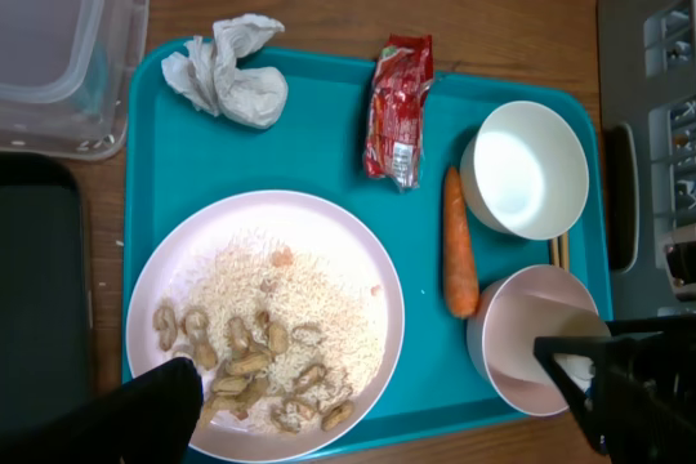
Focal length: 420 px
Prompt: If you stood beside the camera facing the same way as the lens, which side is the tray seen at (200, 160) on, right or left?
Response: Left.

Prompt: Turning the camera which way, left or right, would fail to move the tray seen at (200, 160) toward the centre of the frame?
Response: Right.

